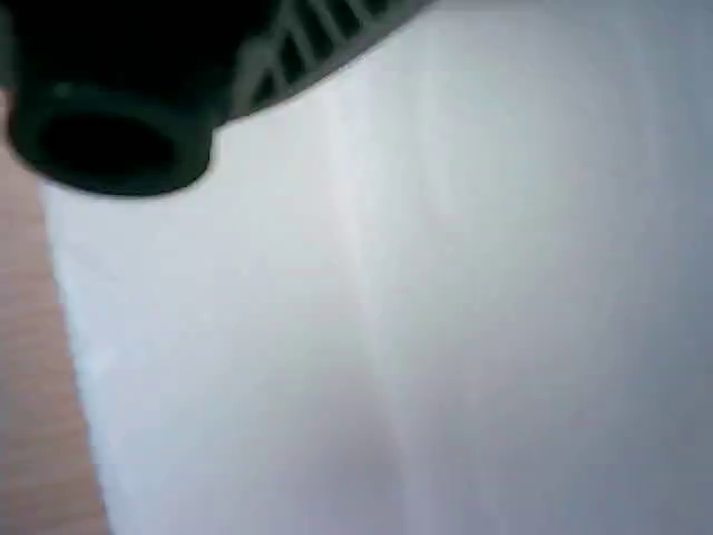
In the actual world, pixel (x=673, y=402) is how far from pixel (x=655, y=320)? 1.7 inches
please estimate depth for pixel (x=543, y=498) 9.8 inches
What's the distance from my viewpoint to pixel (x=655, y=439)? 9.7 inches
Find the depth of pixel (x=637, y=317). 9.5 inches
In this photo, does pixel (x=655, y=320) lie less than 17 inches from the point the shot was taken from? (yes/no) yes
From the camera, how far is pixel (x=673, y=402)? 9.7 inches
